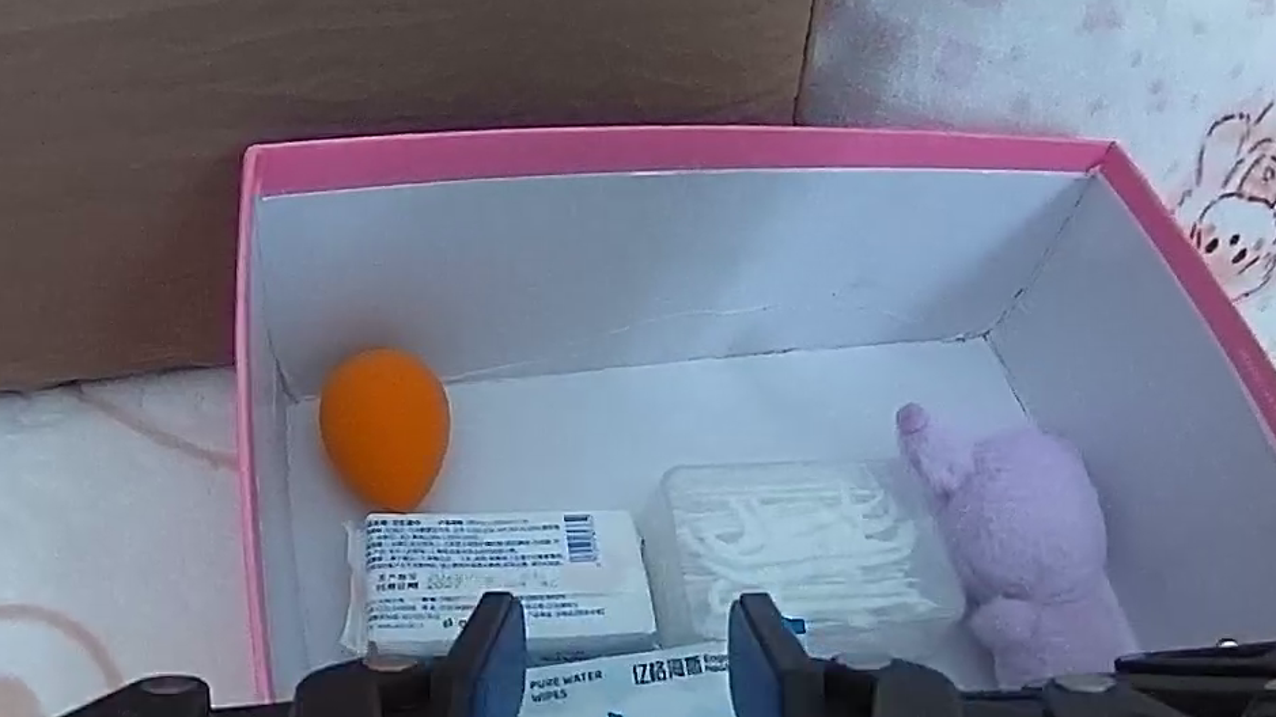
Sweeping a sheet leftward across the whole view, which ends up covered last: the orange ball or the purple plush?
the orange ball
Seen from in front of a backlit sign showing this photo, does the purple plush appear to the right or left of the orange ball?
right
